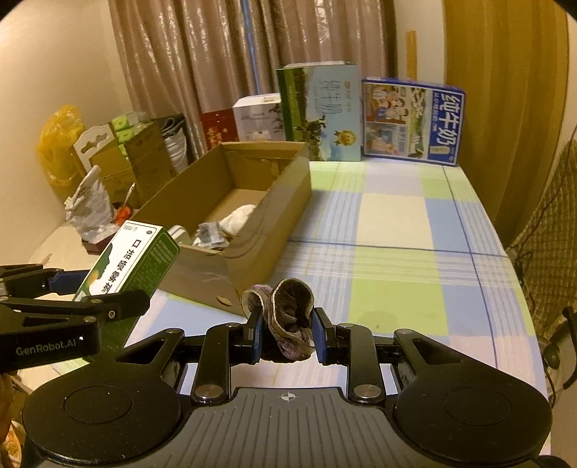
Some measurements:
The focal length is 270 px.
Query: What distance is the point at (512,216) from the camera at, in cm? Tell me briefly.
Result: The depth of the point at (512,216) is 78.9cm.
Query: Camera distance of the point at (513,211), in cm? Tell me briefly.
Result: From the lens, the point at (513,211) is about 77.5cm away.
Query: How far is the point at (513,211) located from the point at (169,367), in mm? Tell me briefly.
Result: From the point at (513,211) to the point at (169,367) it is 1168mm.
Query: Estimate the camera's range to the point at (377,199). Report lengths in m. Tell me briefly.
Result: From the viewpoint of this photo, the point at (377,199) is 0.567m away.
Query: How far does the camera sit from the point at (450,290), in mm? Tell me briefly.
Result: The distance from the camera to the point at (450,290) is 369mm.
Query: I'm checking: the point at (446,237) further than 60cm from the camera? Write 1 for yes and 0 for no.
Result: 0
